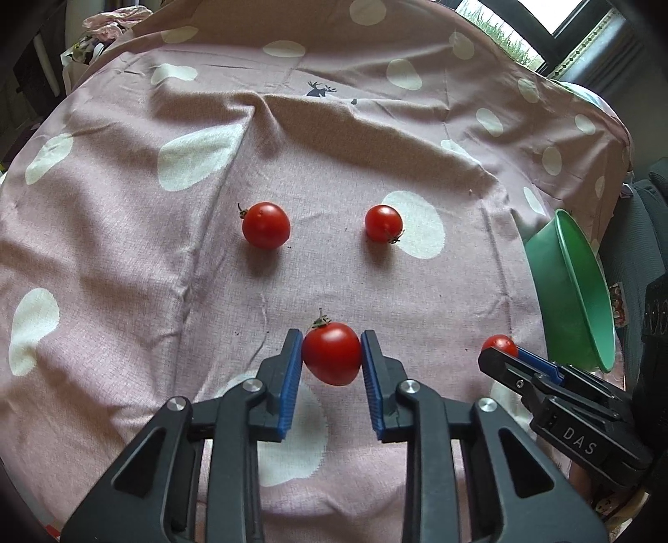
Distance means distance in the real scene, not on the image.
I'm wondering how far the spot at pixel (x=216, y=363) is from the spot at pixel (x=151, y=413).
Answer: 5.0 cm.
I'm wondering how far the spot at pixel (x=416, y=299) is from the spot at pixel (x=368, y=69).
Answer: 34.8 cm.
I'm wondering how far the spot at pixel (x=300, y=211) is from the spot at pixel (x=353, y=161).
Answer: 8.1 cm.
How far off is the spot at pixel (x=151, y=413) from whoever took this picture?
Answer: 7.5 cm.
